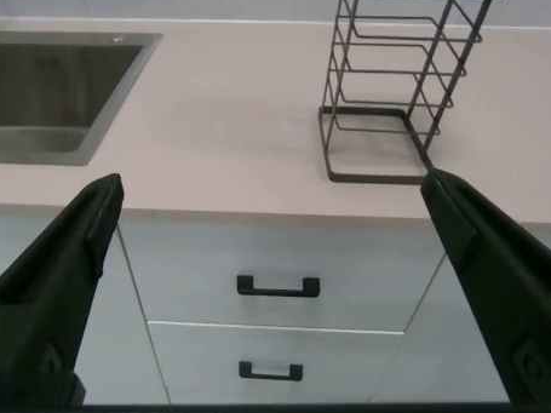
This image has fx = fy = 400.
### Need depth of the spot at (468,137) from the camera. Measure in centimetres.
about 50.1 centimetres

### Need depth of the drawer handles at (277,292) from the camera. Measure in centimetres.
about 46.2 centimetres

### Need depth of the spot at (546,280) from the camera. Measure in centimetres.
about 9.1 centimetres

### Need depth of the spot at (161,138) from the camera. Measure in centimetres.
about 46.7 centimetres

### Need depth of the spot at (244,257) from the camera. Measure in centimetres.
about 42.8 centimetres

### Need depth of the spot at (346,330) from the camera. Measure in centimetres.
about 53.4 centimetres

